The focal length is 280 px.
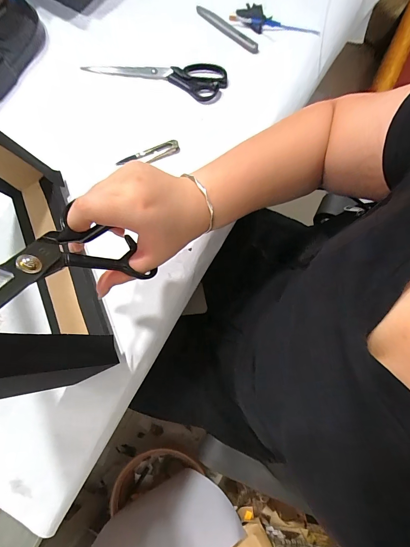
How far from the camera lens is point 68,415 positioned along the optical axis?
33.6cm

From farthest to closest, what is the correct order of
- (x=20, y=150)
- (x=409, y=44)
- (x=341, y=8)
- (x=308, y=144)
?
1. (x=409, y=44)
2. (x=341, y=8)
3. (x=20, y=150)
4. (x=308, y=144)

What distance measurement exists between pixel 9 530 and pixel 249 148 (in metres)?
0.52

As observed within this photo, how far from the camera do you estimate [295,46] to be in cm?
62.8

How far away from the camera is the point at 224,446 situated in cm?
46.8

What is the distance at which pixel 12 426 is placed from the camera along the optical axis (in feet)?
1.08

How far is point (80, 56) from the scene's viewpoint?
0.66m

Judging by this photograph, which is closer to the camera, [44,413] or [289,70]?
[44,413]

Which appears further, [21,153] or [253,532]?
[253,532]

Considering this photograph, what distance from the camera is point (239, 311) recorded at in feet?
1.54

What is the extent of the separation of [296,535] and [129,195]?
76.5 cm

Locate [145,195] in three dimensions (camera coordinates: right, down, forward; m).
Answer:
(-0.053, -0.065, 0.264)

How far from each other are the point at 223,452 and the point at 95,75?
69.3 centimetres

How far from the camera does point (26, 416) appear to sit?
33.3 centimetres

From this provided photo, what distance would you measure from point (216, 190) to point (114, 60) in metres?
0.79

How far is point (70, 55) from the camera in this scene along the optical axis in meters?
0.63

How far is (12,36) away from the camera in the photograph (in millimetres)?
535

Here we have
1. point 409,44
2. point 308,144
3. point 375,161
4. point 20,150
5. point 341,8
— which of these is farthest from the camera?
point 409,44

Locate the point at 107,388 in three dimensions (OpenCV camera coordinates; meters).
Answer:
(-0.126, 0.152, 0.349)

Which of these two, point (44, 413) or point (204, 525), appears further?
point (204, 525)

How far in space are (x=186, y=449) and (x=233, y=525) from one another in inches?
18.18

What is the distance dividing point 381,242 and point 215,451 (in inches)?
17.10

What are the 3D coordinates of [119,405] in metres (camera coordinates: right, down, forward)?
(-0.112, 0.175, 0.348)
